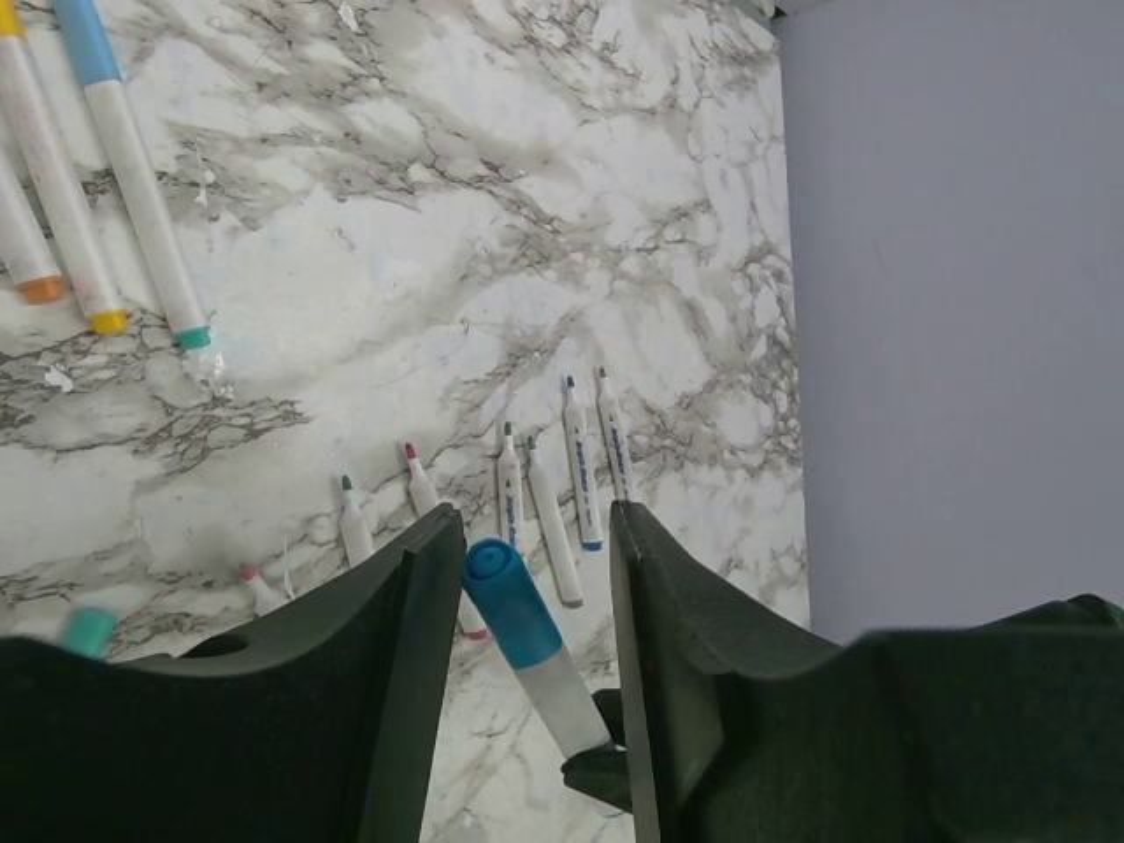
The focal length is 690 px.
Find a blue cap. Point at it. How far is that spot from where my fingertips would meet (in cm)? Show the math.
Where the fingertips would meet: at (535, 516), depth ≈ 14.9 cm
Blue cap: at (497, 580), depth ≈ 13.6 cm
Ahead = object depth - fingertip depth = 13.6 - 14.9 = -1.3 cm
Right of the fingertips ≈ -0.7 cm
Down from the fingertips ≈ 1.1 cm
Distance = sqrt(ahead^2 + right^2 + down^2) = sqrt((-1.3)^2 + (-0.7)^2 + 1.1^2) = 1.8 cm
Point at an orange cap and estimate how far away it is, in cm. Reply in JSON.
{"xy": [41, 290], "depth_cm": 21.8}
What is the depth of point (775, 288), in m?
0.681
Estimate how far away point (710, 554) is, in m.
0.574
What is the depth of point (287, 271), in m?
0.291
